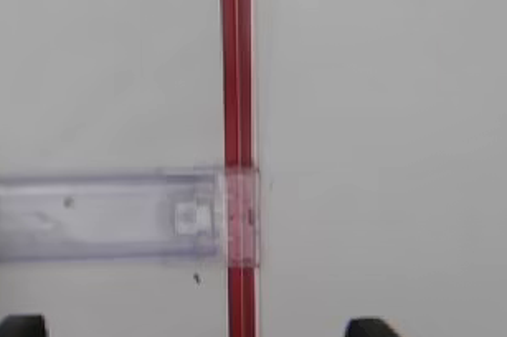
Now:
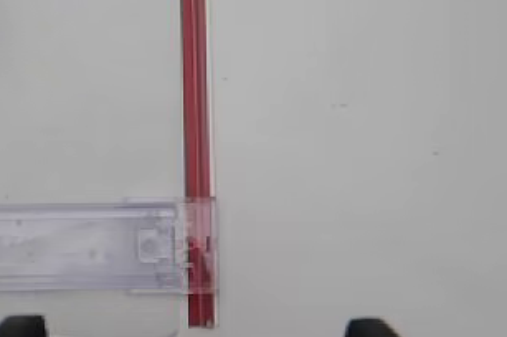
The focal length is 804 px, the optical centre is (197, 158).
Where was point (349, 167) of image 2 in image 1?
out of view
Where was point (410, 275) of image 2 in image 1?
out of view
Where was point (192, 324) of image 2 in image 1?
out of view
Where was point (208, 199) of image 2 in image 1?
out of view
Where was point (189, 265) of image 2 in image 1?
out of view
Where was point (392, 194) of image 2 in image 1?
out of view
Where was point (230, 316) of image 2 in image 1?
out of view
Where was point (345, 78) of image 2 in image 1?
out of view
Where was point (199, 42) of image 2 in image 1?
out of view
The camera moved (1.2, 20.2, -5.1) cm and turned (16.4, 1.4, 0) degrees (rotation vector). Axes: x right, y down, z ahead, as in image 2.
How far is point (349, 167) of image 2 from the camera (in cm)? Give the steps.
Same point in image 1: out of view, so can't triangulate
Depth by eye: about 32.8 cm
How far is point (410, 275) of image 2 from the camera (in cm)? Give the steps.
Same point in image 1: out of view, so can't triangulate
Depth by eye: about 32.7 cm
